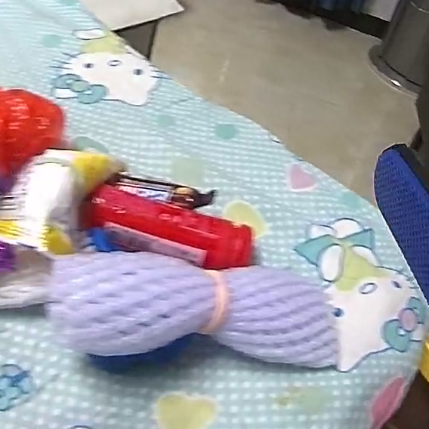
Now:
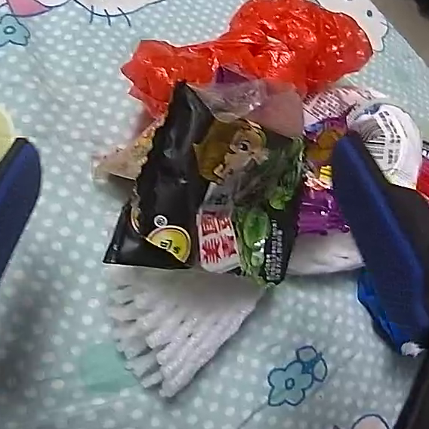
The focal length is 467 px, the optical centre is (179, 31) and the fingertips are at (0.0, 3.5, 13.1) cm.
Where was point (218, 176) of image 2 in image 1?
out of view
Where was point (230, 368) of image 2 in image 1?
out of view
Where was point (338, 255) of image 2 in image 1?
[18, 290]
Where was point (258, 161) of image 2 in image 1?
out of view
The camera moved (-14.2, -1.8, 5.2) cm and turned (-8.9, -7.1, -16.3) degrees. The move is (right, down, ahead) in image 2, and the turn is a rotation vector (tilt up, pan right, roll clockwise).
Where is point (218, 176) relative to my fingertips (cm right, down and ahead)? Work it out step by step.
Same point in image 1: out of view, so can't triangulate
Estimated depth ≈ 11.1 cm
Right of the camera ≈ 0.9 cm
Down from the camera ≈ 3.6 cm
From the fingertips = (right, down, depth) - fingertips = (0.9, 3.6, 11.1) - (0.0, 3.5, 13.1) = (0.9, 0.1, -2.0) cm
Between the fingers? yes
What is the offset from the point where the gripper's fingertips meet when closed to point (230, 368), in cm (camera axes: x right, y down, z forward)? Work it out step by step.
Same point in image 1: out of view, so can't triangulate
Estimated depth ≈ 13.1 cm
Right of the camera ≈ 1.8 cm
Down from the camera ≈ 11.8 cm
From the fingertips = (right, down, depth) - fingertips = (1.8, 11.8, 13.1) - (0.0, 3.5, 13.1) = (1.8, 8.3, 0.0) cm
Between the fingers? no
